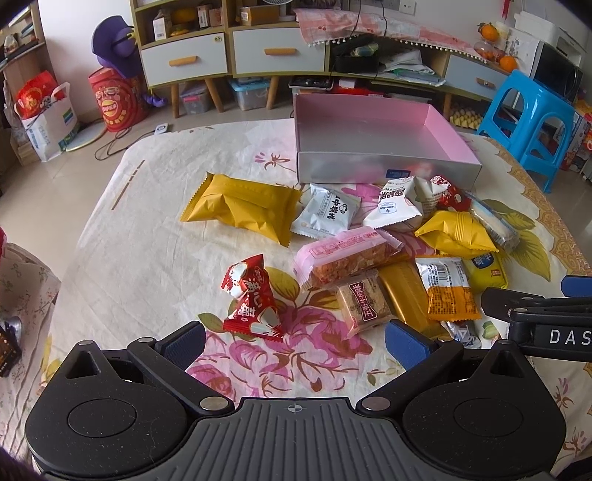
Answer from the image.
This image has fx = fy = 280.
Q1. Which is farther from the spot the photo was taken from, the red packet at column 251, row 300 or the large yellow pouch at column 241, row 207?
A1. I think the large yellow pouch.

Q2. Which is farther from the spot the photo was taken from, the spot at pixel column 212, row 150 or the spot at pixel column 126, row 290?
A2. I think the spot at pixel column 212, row 150.

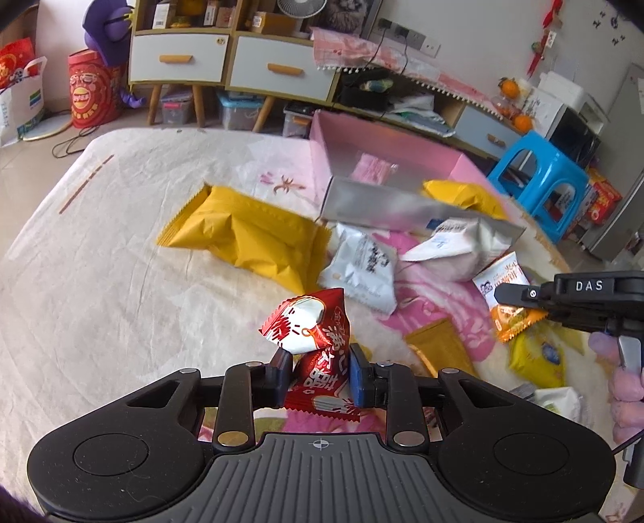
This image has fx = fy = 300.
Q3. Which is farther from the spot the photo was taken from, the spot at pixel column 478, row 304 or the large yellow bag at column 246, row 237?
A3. I think the spot at pixel column 478, row 304.

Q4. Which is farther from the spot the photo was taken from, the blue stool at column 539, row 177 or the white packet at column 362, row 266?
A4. I think the blue stool.

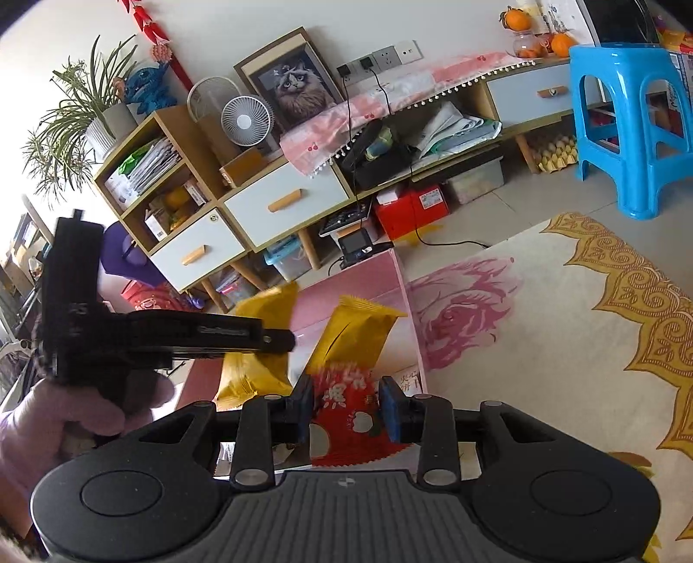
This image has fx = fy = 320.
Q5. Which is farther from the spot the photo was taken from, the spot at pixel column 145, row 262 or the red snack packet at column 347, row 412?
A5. I think the spot at pixel column 145, row 262.

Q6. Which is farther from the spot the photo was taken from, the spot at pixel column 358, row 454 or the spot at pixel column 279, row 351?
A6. I think the spot at pixel column 279, row 351.

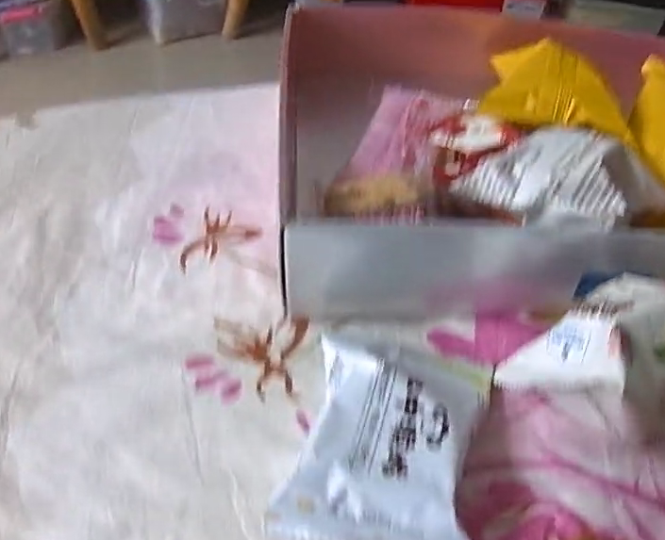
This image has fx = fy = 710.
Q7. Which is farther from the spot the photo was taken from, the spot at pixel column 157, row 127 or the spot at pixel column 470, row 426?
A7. I think the spot at pixel column 157, row 127.

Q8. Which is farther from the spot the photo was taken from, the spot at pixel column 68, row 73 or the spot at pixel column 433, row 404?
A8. I think the spot at pixel column 68, row 73.

